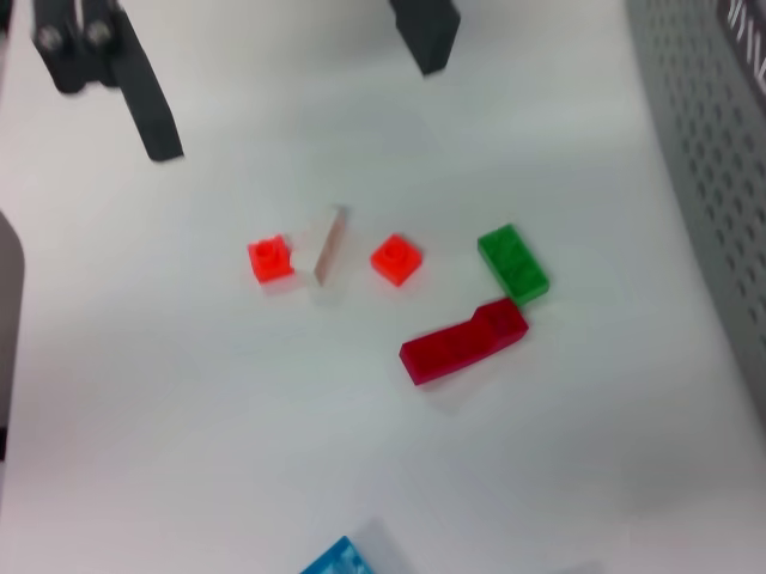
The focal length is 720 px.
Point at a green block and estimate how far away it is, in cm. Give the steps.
Position in the image: (514, 262)
Endpoints: (493, 231), (534, 298)
Apparent span = √((534 - 493)² + (298 - 231)²) = 79 px
Physical span ≈ 3.3 cm
Depth = focal length · physical span / apparent span = 720 · 3.3 / 79 = 30.1 cm
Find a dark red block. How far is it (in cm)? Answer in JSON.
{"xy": [463, 340], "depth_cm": 27.6}
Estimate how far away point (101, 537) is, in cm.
26.8
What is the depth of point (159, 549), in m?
0.263
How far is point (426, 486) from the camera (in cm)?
26.2
